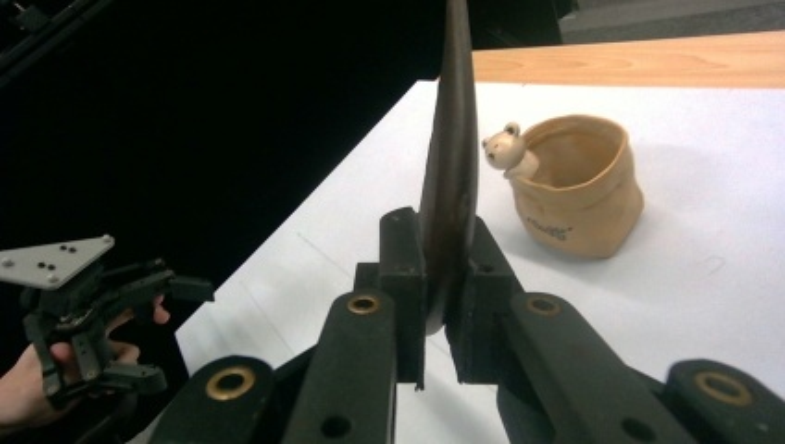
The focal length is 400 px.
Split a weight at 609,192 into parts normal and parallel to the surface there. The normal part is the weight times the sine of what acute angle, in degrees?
1

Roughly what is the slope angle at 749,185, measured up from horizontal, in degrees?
0

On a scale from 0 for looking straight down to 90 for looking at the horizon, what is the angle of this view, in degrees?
53

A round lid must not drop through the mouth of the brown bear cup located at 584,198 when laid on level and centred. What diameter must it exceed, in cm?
6.8

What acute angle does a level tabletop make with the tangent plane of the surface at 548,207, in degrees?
88

